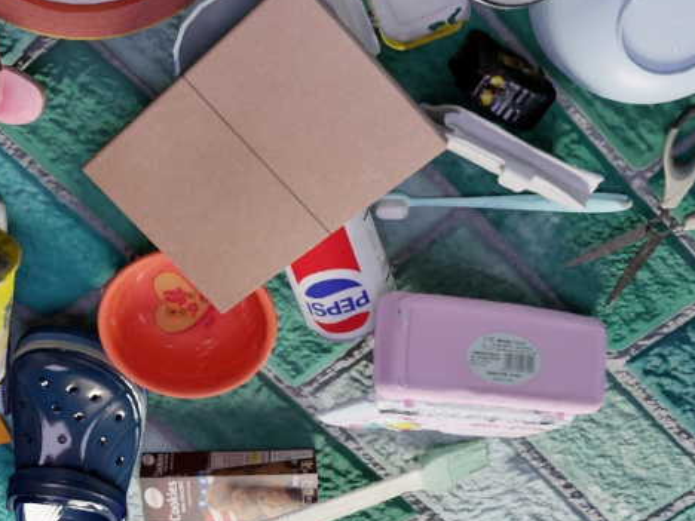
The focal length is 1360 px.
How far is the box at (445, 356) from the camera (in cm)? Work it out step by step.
Endpoints: (318, 418), (604, 329)
True size ≈ 21.8 cm
Size in pixels = √((604 - 318)² + (418 - 329)²) = 300 px
Depth = focal length · true size / size in pixels = 1360 · 21.8 / 300 = 98.8 cm
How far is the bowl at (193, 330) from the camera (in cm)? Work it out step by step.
Endpoints: (97, 325), (277, 325)
True size ≈ 13.2 cm
Size in pixels = 277 - 97 = 180 px
Depth = focal length · true size / size in pixels = 1360 · 13.2 / 180 = 99.7 cm
